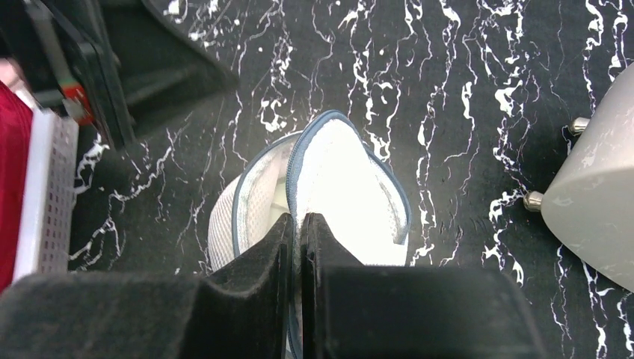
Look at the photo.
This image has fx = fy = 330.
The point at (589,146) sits 30 cm from the camera.
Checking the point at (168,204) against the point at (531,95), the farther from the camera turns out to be the point at (531,95).
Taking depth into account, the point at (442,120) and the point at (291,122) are 19 cm apart.
